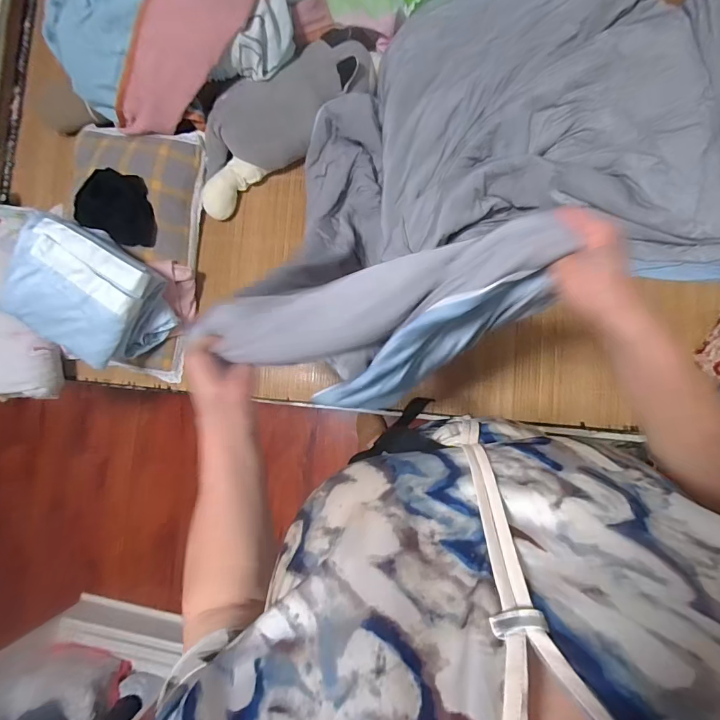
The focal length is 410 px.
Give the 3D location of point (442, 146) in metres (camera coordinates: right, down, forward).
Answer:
(0.172, -0.445, 0.867)

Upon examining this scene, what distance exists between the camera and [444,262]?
0.419m

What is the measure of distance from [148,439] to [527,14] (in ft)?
5.326

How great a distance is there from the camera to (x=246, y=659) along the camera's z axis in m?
0.226

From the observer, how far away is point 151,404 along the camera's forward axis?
4.946 feet

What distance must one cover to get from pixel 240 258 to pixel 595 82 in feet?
2.685

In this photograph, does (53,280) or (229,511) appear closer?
(229,511)

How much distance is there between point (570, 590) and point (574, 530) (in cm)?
4.2

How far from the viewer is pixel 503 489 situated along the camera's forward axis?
27.5 centimetres

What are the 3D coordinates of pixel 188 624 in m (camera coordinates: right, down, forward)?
(-0.148, 0.229, 0.359)

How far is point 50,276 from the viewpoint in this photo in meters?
0.794

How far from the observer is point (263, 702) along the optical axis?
198 mm

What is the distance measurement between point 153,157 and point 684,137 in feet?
3.530

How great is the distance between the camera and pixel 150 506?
155.0 cm

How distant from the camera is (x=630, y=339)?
358 millimetres

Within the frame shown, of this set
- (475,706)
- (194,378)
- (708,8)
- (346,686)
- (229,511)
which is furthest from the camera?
(708,8)

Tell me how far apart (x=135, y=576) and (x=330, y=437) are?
0.935 m

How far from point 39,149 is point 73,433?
90.9cm

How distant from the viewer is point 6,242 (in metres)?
0.929

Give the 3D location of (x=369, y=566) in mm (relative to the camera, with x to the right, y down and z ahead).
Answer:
(6, 122, 244)

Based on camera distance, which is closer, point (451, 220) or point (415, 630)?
point (415, 630)

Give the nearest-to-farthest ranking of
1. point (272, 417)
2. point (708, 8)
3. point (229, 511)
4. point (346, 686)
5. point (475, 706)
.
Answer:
point (475, 706) → point (346, 686) → point (229, 511) → point (708, 8) → point (272, 417)

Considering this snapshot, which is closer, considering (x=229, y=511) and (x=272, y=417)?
(x=229, y=511)
